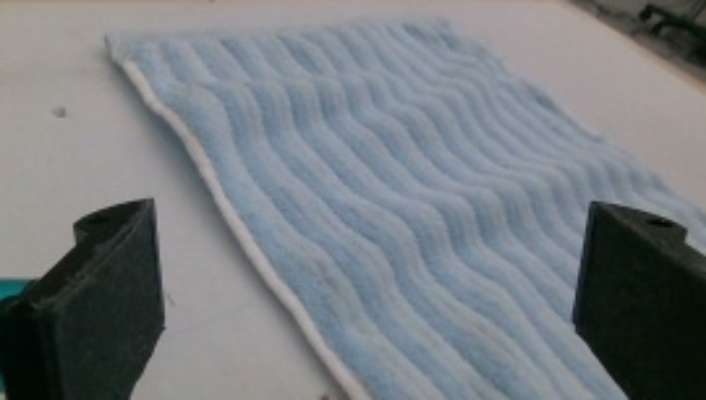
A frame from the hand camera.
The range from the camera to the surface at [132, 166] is twenty-one centimetres.
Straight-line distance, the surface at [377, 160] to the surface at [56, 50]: sixteen centimetres.
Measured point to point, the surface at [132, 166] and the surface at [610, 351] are eighteen centimetres apart.
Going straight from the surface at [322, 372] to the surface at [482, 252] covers ten centimetres.
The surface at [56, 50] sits twenty-five centimetres from the camera.
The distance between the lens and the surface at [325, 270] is twenty-one centimetres.
